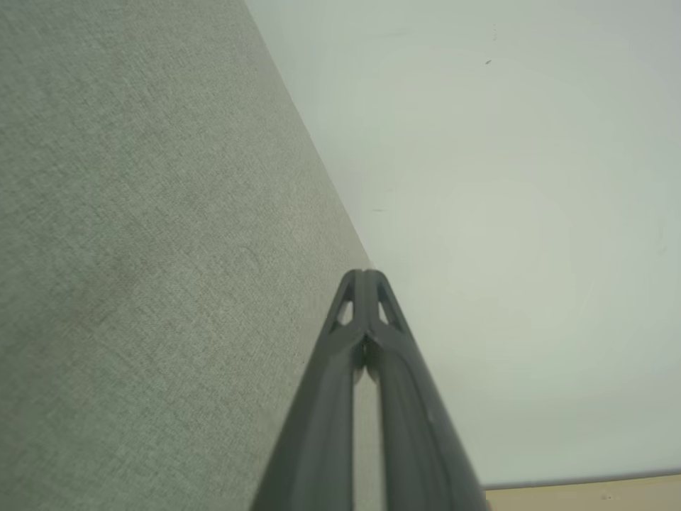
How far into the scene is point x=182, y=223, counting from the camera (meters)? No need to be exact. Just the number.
0.19

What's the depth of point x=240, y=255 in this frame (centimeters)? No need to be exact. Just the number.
23

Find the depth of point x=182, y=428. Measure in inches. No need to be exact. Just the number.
6

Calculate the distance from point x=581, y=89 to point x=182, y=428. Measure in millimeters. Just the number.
535

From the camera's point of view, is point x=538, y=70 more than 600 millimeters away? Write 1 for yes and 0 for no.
0

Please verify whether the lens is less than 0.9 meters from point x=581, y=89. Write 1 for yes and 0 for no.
1

